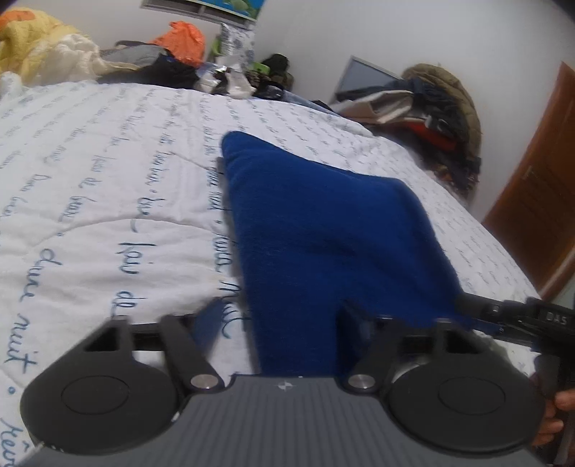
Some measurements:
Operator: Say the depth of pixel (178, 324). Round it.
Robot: 9 centimeters
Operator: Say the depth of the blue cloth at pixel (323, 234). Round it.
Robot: 19 centimeters
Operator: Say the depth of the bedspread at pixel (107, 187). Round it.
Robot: 20 centimeters
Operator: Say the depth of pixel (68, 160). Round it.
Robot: 21 centimeters
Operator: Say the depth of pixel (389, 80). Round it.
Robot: 184 centimeters
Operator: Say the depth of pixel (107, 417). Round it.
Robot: 4 centimeters
